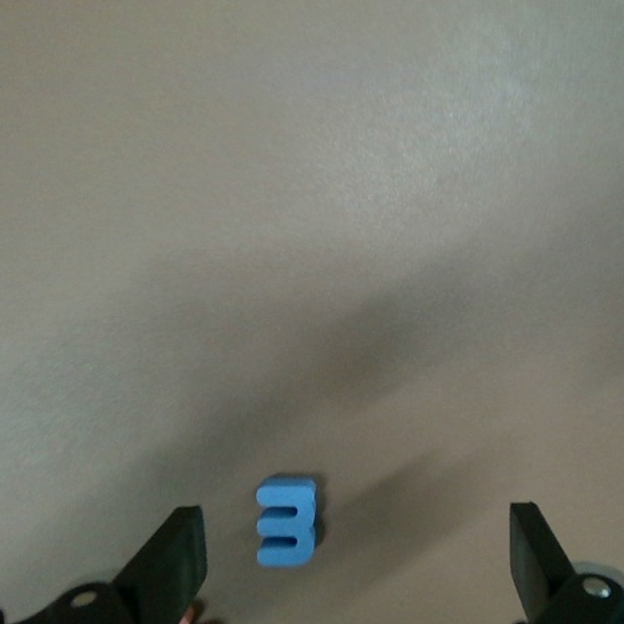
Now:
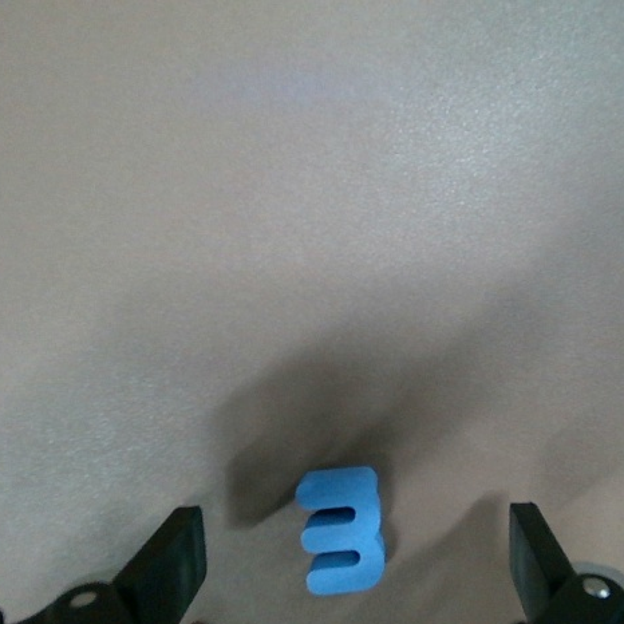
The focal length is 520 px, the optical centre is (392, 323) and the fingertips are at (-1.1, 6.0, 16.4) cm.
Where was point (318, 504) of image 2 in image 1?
[271, 502]
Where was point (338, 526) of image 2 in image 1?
[283, 520]
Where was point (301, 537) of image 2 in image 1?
[257, 525]
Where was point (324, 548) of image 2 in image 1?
[272, 534]
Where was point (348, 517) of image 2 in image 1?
[292, 513]
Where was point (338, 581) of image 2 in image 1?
[279, 557]
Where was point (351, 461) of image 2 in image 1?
[299, 474]
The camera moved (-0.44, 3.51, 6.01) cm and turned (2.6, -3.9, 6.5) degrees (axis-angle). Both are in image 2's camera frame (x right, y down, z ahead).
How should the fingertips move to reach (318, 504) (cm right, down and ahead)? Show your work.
In image 1: (271, 502)
Lens distortion: small, but the shift is too small to rely on once the turn is undone
Depth by eye ≈ 15.2 cm
Right of the camera = (x - centre x) × depth / focal length = (318 - 392) × 15.2 / 520 = -2.2 cm
Down from the camera = (y - centre y) × depth / focal length = (504 - 323) × 15.2 / 520 = 5.3 cm
From the fingertips = (right, down, depth) - fingertips = (-2.2, 5.3, 15.2) - (-1.1, 6.0, 16.4) = (-1.1, -0.7, -1.2) cm
Between the fingers? yes
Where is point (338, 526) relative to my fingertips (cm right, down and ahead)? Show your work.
In image 1: (283, 520)
Lens distortion: small, but the shift is too small to rely on once the turn is undone
Depth by eye ≈ 15.4 cm
Right of the camera = (x - centre x) × depth / focal length = (338 - 392) × 15.4 / 520 = -1.6 cm
Down from the camera = (y - centre y) × depth / focal length = (526 - 323) × 15.4 / 520 = 6.0 cm
From the fingertips = (right, down, depth) - fingertips = (-1.6, 6.0, 15.4) - (-1.1, 6.0, 16.4) = (-0.5, 0.0, -1.0) cm
Between the fingers? yes
